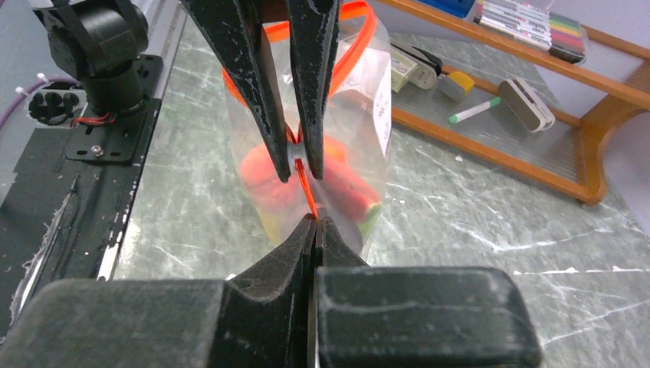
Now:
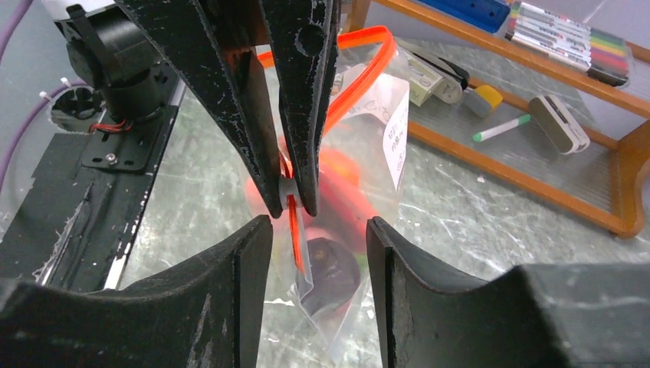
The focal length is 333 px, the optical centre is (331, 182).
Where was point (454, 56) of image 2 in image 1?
[427, 46]
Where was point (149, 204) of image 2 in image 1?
[139, 193]
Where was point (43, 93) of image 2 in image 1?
[19, 89]
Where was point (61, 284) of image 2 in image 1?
[53, 275]
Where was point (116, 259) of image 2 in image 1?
[108, 248]
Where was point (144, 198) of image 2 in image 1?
[133, 188]
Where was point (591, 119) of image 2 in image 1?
[555, 101]
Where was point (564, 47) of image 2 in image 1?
[527, 29]
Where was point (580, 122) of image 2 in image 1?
[545, 102]
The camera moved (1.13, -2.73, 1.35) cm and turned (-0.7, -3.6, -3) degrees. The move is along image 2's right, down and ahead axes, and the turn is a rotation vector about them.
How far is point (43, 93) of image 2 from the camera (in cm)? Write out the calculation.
In image 1: (19, 89)
Lens distortion: small
Corrected for the turn = (19, 89) rotated by (0.7, 3.6, 3) degrees = (60, 75)
Shift in y = 75 - 93 = -18 px
Pixels from centre = 75 - 182 = -107 px
Depth = (focal length * move down - pixels from centre * move ahead) / shift = (333 * (-2.73) - (-107) * 1.35) / (-18) = (-909.09 - (-144.45)) / (-18) = -764.64 / (-18) = 42.5 cm
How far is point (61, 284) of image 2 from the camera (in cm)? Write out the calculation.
In image 1: (53, 275)
Lens distortion: small
Corrected for the turn = (53, 275) rotated by (0.7, 3.6, 3) degrees = (83, 253)
Shift in y = 253 - 284 = -31 px
Pixels from centre = 253 - 182 = 71 px
Depth = (focal length * move down - pixels from centre * move ahead) / shift = (333 * (-2.73) - 71 * 1.35) / (-31) = (-909.09 - 95.85) / (-31) = -1004.94 / (-31) = 32.4 cm
